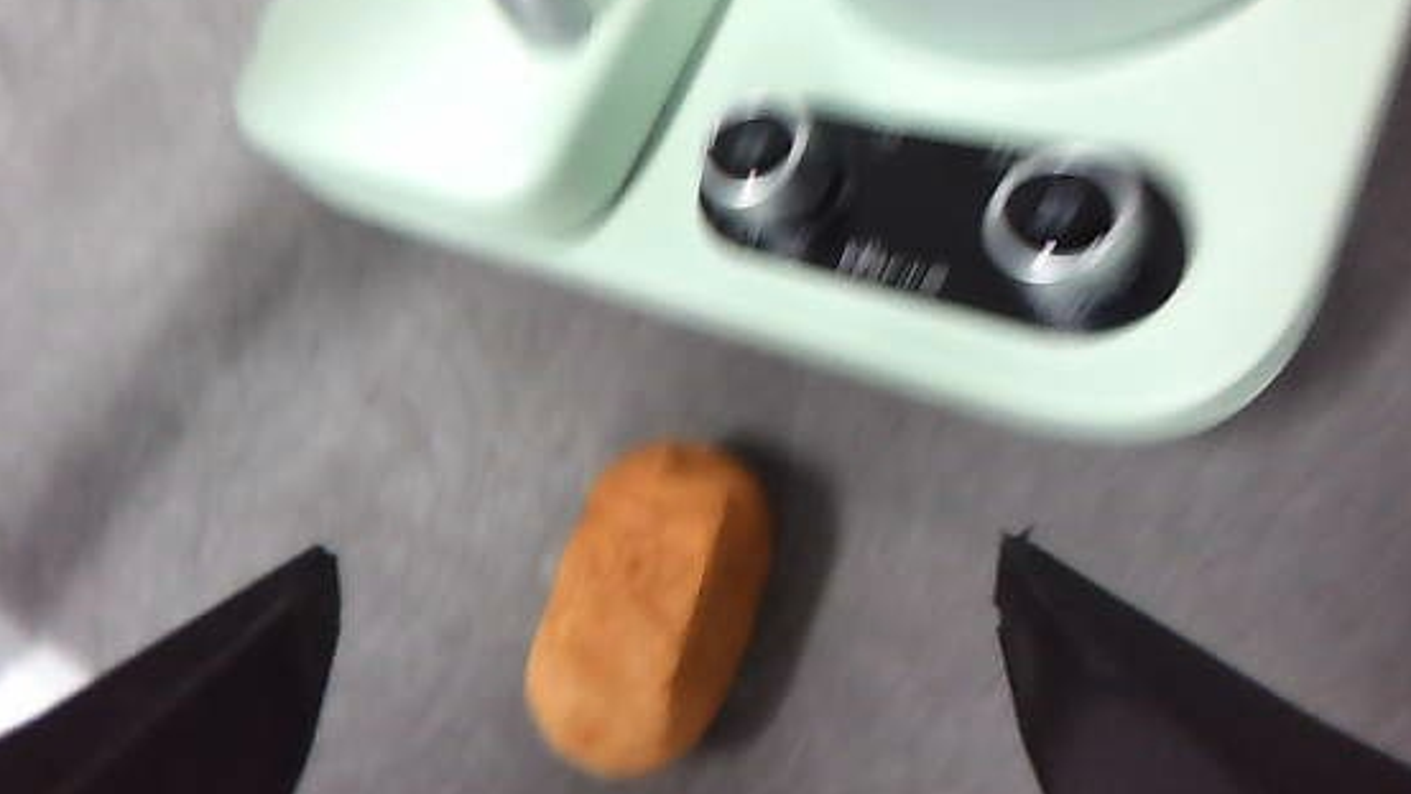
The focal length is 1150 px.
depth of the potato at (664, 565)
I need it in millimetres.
307 millimetres
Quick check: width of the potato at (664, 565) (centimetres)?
5.6 centimetres
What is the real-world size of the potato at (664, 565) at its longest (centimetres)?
9.1 centimetres
